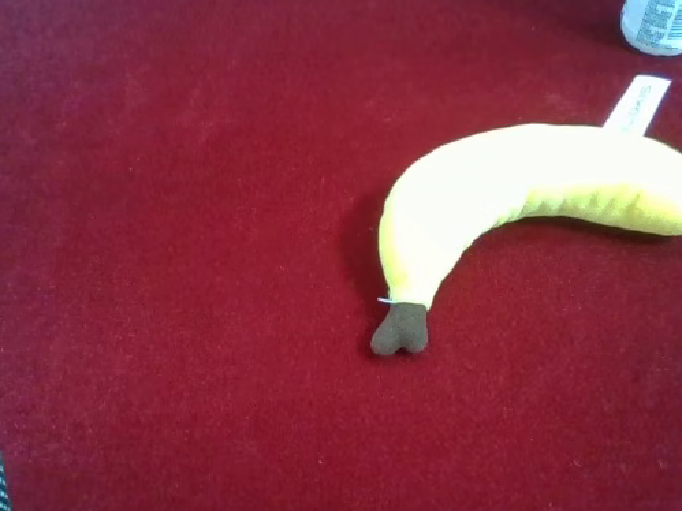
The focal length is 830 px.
distance left right from fingers to the tag at pixel (637, 107)? Answer: For the tag at pixel (637, 107): 176 mm right.
am i left of the banana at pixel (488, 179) Answer: Yes.
What's the approach distance from the fingertips to the banana? Answer: That'd be 297 mm.
